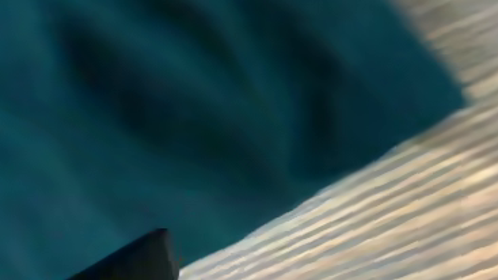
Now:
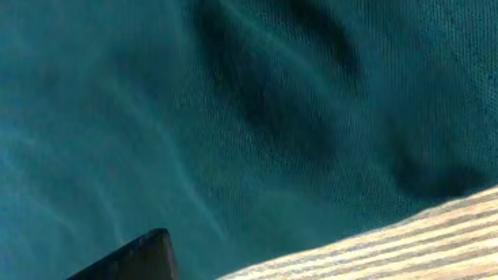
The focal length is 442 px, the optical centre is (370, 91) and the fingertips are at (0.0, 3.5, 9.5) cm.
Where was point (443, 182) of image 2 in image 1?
[343, 158]
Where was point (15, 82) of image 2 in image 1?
out of view
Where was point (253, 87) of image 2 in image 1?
[128, 89]
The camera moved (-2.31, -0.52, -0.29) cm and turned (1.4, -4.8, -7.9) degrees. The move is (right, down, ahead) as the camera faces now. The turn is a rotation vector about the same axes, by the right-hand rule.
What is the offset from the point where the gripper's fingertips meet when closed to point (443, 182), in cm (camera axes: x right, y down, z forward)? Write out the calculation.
Match in image 1: (343, 158)
Lens distortion: small
Without the rotation = (343, 158) rotated by (-1.4, 4.8, 7.9) degrees = (370, 167)
Parallax in x = 370 - 443 = -73 px
Pixels from centre = 370 - 370 = 0 px
Depth = (focal length * move right - pixels from centre * move ahead) / parallax = (442 * (-2.31) - 0 * (-0.29)) / (-73) = (-1021.02 - 0) / (-73) = -1021.02 / (-73) = 14.0 cm
Right of the camera = (x - centre x) * depth / focal length = (443 - 370) * 14.0 / 442 = 2.3 cm
Down from the camera = (y - centre y) * depth / focal length = (182 - 91) * 14.0 / 442 = 2.9 cm
Offset = (right, down, depth) - fingertips = (2.3, 2.9, 14.0) - (0.0, 3.5, 9.5) = (2.3, -0.6, 4.5) cm
Between the fingers? no
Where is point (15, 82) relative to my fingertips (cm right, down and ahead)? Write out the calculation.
Match in image 1: out of view, so can't triangulate
Depth by eye: about 18.0 cm
Right of the camera: about -14.7 cm
Down from the camera: about -0.4 cm
Offset = (right, down, depth) - fingertips = (-14.7, -0.4, 18.0) - (0.0, 3.5, 9.5) = (-14.7, -3.9, 8.5) cm
Between the fingers? no
